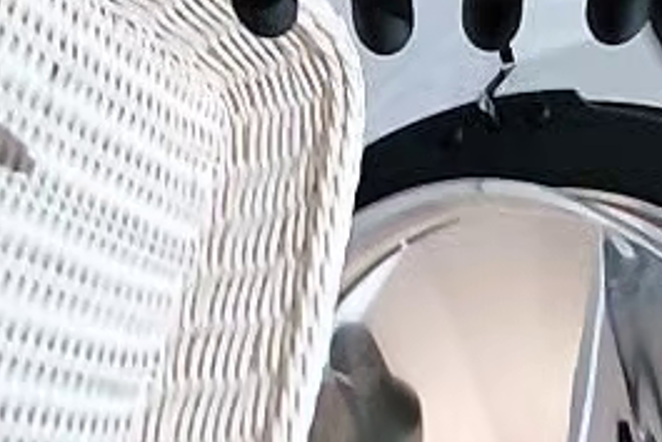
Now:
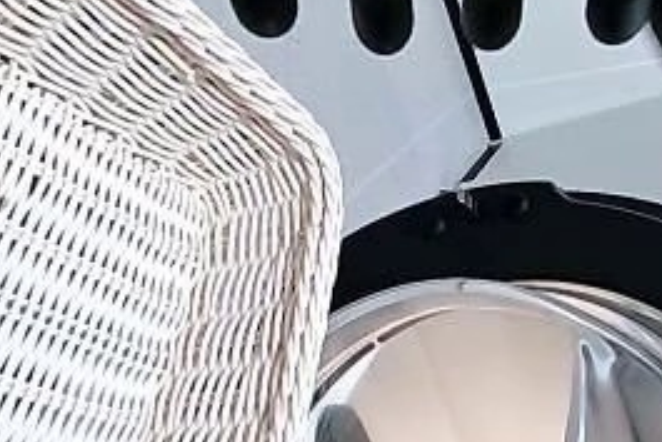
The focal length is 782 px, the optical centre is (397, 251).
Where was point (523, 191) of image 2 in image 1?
[545, 99]
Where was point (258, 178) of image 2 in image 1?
[278, 76]
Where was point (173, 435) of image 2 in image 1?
[201, 331]
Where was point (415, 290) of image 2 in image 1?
[437, 192]
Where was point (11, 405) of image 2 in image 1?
[43, 294]
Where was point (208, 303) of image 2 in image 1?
[231, 203]
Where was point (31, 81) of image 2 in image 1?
out of view
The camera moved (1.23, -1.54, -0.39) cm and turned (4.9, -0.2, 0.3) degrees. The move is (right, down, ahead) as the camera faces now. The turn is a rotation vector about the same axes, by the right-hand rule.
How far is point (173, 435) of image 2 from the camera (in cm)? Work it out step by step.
Same point in image 1: (201, 331)
Lens distortion: small
Corrected for the turn = (201, 331) rotated by (-4.9, 0.2, -0.3) degrees = (202, 400)
Parallax in y = 400 - 435 = -35 px
Pixels from centre = 400 - 251 = 149 px
Depth = (focal length * move down - pixels from centre * move ahead) / parallax = (782 * (-1.54) - 149 * (-0.39)) / (-35) = (-1204.28 - (-58.11)) / (-35) = -1146.17 / (-35) = 32.7 cm
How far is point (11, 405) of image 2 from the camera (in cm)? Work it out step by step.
Same point in image 1: (43, 294)
Lens distortion: small
Corrected for the turn = (43, 294) rotated by (-4.9, 0.2, -0.3) degrees = (44, 363)
Parallax in y = 363 - 405 = -42 px
Pixels from centre = 363 - 251 = 112 px
Depth = (focal length * move down - pixels from centre * move ahead) / parallax = (782 * (-1.54) - 112 * (-0.39)) / (-42) = (-1204.28 - (-43.68)) / (-42) = -1160.6 / (-42) = 27.6 cm
